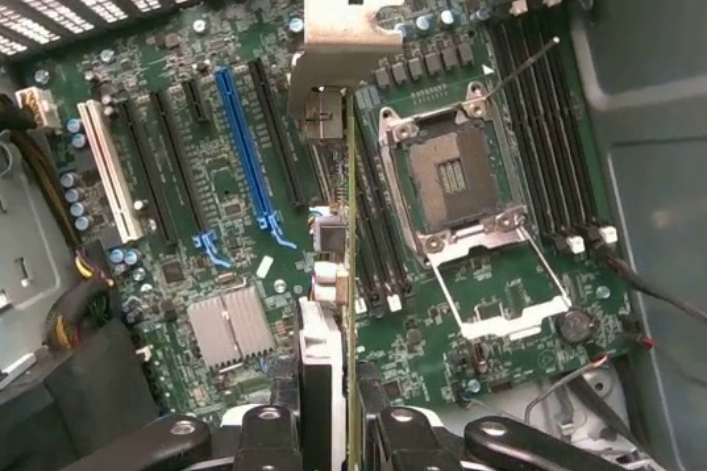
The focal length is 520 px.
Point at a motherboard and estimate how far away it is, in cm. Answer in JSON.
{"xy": [192, 175], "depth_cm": 31.9}
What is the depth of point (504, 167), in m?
0.320
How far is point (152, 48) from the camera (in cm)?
31.2
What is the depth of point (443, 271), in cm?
32.7
